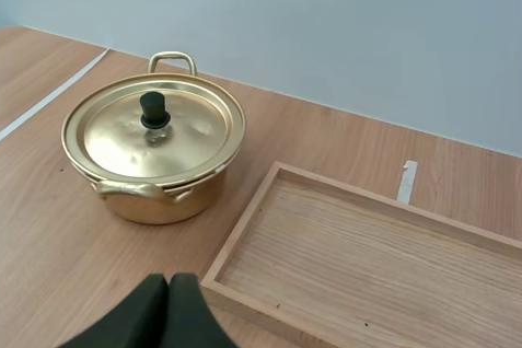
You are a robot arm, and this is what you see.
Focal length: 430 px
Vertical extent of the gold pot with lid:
0.100 m
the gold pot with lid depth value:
0.373 m
